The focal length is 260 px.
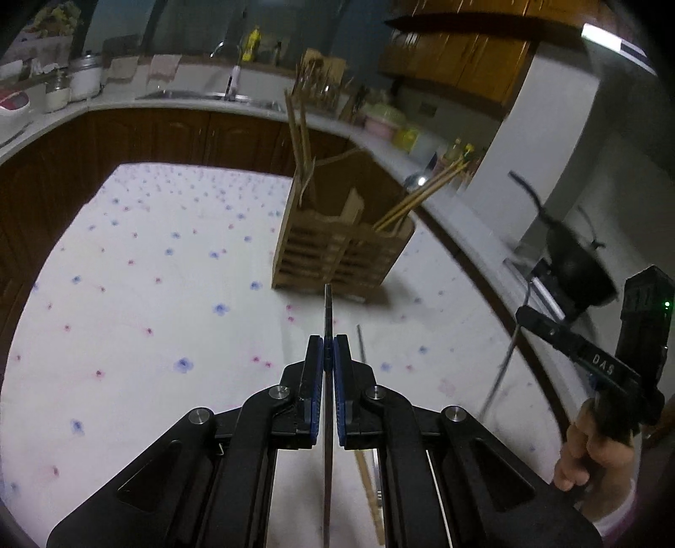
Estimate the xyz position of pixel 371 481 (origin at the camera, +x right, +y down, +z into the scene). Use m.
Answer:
(0.044, 0.192, 0.187)

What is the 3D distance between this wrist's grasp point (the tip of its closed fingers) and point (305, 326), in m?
0.18

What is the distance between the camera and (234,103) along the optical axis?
1042 mm

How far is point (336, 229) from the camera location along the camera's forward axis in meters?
0.28

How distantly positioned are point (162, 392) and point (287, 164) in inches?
50.77

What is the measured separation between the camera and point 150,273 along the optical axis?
272mm

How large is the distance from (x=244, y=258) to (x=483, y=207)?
92.0 cm

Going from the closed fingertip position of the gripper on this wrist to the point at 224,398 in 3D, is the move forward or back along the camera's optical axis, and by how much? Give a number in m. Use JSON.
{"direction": "forward", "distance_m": 0.077}

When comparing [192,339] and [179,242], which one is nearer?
[192,339]

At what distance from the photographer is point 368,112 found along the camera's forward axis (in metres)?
1.49

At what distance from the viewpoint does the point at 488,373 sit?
33.9 cm

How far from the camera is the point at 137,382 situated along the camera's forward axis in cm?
18.0

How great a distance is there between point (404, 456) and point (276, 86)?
185.2 cm

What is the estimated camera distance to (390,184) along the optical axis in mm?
317

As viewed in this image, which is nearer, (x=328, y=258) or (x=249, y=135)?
(x=328, y=258)

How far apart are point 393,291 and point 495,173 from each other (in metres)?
0.79

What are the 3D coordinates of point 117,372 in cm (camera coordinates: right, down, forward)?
(-19.7, 9.0, 17.6)

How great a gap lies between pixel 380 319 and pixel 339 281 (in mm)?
80

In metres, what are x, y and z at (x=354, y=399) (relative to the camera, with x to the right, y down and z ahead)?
(0.009, 0.039, 0.075)

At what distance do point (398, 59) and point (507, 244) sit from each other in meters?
1.41

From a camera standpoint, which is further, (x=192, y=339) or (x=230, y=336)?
(x=230, y=336)

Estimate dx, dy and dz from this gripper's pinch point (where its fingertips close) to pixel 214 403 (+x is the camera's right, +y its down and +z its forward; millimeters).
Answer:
(-100, 79, 70)

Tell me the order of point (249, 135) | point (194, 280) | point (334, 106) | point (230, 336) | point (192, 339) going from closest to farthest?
point (192, 339), point (230, 336), point (194, 280), point (249, 135), point (334, 106)

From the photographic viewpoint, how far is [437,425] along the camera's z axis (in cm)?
6.4

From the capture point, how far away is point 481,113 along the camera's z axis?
40.10 inches

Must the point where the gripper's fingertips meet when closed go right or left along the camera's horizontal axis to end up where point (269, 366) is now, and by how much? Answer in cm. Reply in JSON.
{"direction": "left", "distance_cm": 5.6}

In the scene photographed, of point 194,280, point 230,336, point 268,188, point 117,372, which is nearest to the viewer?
point 117,372
